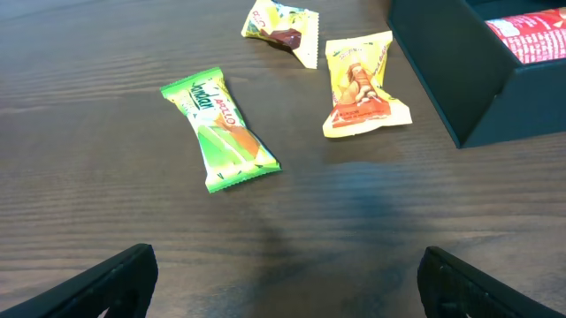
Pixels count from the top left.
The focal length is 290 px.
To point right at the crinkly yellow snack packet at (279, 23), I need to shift 0.005 metres to the left and 0.069 metres up.
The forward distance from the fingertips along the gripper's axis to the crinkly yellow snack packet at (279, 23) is 0.252 metres.
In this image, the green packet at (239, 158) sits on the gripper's left.
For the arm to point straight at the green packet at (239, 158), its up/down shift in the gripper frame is 0.021 metres down.
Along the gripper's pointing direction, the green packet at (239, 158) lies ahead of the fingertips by 0.120 metres.
